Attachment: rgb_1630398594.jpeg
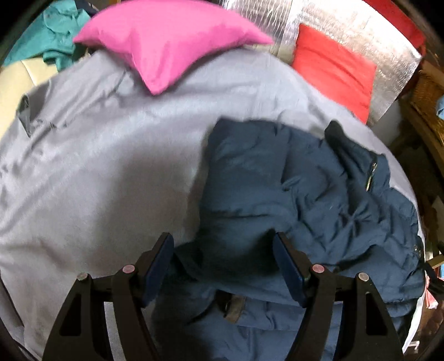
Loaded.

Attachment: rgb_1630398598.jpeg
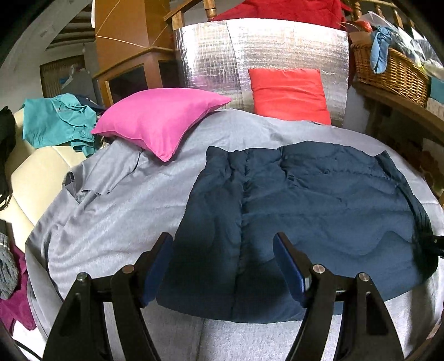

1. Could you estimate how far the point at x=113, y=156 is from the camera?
0.473 m
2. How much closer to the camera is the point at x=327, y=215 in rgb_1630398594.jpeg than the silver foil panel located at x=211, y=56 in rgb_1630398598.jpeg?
0.601 m
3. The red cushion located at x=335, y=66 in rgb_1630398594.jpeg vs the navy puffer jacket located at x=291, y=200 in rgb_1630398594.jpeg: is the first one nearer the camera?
no
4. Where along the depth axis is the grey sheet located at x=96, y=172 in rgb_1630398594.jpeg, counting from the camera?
0.165 m
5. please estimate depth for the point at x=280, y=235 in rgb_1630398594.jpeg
0.104 m
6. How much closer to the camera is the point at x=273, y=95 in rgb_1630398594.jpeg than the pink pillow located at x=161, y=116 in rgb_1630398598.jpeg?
0.090 m
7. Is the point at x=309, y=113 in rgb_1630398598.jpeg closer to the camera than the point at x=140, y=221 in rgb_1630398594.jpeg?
no
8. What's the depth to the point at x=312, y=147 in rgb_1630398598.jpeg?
0.267 m
